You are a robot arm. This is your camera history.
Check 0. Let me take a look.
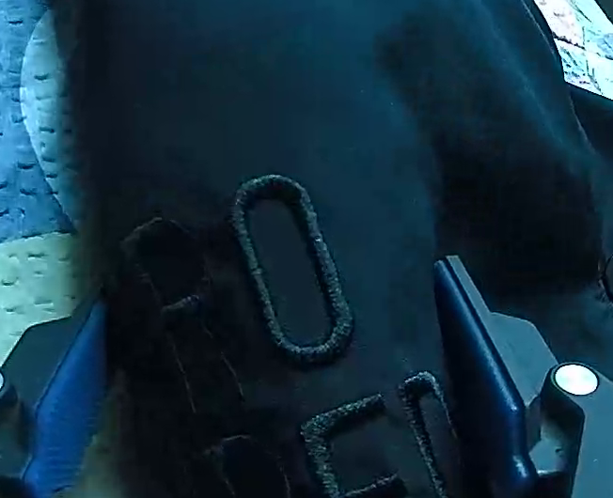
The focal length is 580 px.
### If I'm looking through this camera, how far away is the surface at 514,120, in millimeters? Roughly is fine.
130

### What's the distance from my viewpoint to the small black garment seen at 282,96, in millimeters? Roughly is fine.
100

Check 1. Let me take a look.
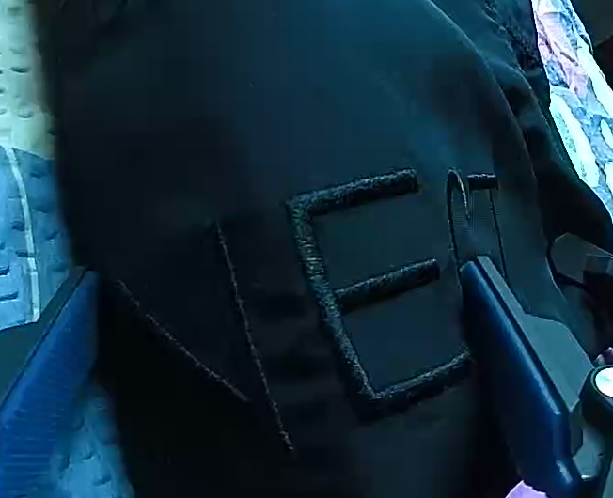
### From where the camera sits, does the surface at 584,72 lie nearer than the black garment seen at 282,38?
no

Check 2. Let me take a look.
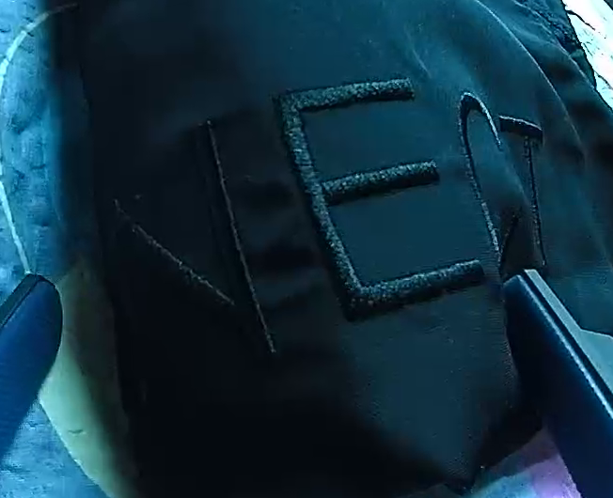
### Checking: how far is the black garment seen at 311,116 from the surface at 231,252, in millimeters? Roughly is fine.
25

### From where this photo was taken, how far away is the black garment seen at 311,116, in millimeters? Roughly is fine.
90

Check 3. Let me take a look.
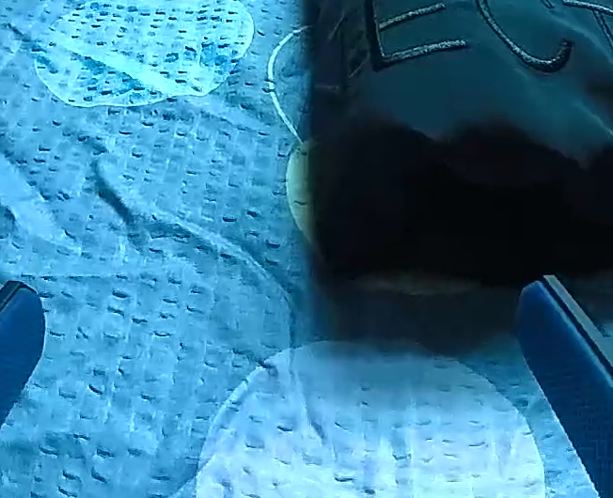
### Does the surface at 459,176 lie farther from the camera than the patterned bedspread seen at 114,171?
no

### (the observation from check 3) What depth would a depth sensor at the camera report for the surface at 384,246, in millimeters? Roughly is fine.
171

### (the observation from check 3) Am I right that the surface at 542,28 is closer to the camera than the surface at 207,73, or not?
yes

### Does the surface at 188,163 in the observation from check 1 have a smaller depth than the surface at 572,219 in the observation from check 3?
yes

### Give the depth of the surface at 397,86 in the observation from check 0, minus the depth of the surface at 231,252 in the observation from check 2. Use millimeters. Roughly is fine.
27

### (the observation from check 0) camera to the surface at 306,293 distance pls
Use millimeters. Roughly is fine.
92

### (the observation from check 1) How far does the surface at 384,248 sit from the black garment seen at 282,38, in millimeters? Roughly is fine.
43

